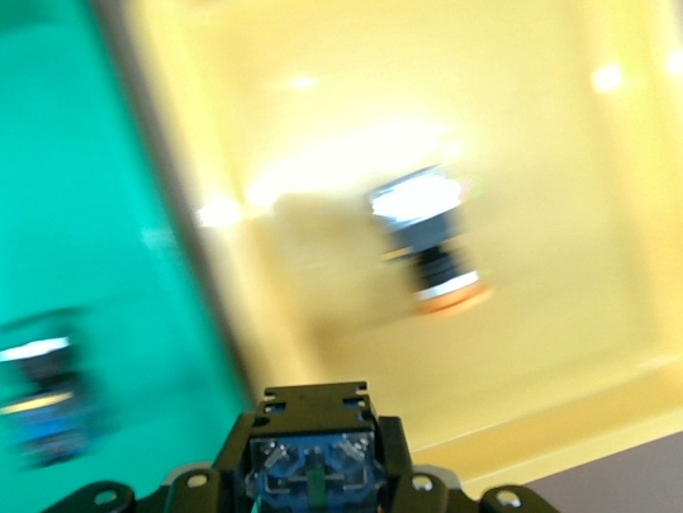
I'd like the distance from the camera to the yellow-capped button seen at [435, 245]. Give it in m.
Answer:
About 0.285 m from the camera.
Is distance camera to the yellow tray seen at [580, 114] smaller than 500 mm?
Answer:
yes
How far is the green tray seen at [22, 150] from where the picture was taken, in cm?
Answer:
Roughly 27.5 cm from the viewpoint.
